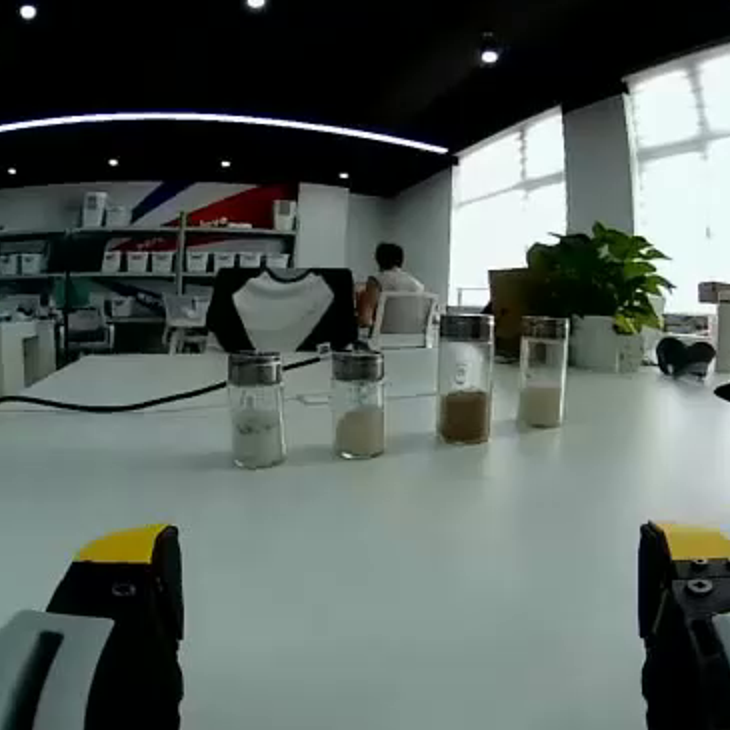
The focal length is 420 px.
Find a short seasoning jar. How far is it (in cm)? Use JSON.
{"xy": [357, 399], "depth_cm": 34.0}
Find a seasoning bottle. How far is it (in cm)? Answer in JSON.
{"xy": [465, 379], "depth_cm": 38.8}
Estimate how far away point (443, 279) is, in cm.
465.4
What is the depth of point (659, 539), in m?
0.085
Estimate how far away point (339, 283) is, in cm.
127.8
